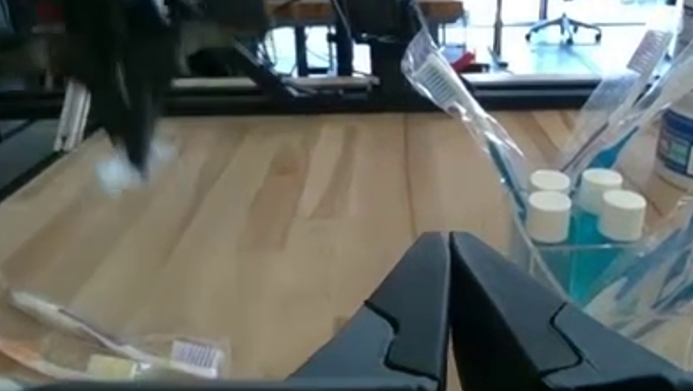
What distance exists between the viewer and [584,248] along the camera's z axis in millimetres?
287

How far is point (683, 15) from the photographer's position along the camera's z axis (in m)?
0.450

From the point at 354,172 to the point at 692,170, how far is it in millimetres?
314

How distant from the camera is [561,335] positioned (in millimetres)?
65

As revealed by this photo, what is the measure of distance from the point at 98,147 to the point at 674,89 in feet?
1.931

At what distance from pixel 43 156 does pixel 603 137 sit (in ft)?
1.914

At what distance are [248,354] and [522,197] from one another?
0.611ft

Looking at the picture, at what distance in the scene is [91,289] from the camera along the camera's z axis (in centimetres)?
42.2

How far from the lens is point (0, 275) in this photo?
1.457ft

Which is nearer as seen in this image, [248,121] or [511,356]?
[511,356]

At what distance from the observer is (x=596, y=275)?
0.285 meters

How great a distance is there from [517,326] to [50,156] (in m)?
0.681

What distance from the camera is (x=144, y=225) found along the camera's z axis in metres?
0.503

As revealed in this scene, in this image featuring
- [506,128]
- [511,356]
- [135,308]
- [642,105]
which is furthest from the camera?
[506,128]

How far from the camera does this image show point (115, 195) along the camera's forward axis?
0.559 metres

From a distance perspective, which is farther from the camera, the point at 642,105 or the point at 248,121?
the point at 248,121

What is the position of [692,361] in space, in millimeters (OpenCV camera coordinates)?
(197, 95, 313)

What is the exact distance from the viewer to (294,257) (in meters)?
0.447

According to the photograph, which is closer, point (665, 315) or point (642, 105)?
point (665, 315)

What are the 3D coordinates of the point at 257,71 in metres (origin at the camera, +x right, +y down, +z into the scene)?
(-0.112, -0.159, 0.738)

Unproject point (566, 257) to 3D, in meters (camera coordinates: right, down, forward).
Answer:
(0.114, 0.032, 0.290)

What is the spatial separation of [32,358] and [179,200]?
0.678ft

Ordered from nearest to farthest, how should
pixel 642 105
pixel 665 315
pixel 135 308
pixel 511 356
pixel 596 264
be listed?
1. pixel 511 356
2. pixel 665 315
3. pixel 596 264
4. pixel 642 105
5. pixel 135 308
